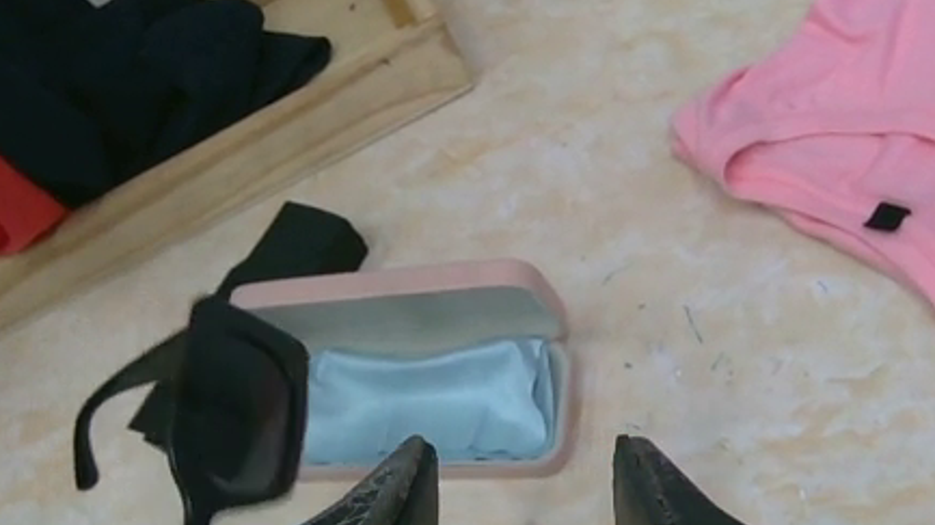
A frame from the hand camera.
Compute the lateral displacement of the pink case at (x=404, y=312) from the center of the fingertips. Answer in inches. left: 2.5 in
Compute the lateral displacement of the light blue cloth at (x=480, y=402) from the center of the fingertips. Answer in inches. left: 1.2 in
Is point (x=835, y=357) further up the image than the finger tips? yes
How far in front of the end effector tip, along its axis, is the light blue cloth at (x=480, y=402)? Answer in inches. 6.8 in
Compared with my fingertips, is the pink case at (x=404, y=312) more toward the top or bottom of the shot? top
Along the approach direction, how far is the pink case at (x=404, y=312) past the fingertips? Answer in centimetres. 18.7 cm
